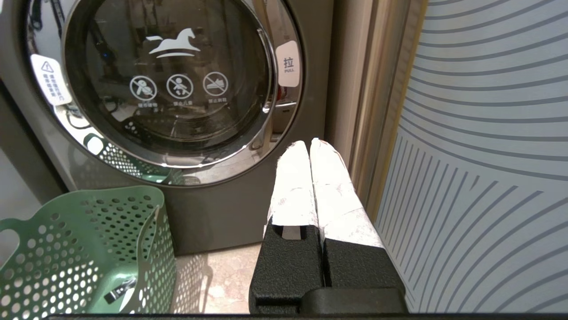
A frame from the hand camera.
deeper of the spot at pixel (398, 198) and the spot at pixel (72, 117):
The spot at pixel (72, 117).
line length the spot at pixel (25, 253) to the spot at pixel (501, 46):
93.1 centimeters.
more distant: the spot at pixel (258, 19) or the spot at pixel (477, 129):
The spot at pixel (258, 19).
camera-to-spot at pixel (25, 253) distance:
66.1 centimeters.
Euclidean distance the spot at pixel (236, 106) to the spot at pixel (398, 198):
41.9 centimeters.
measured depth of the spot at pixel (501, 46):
20.8 centimeters.
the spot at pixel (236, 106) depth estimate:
66.1 centimeters.
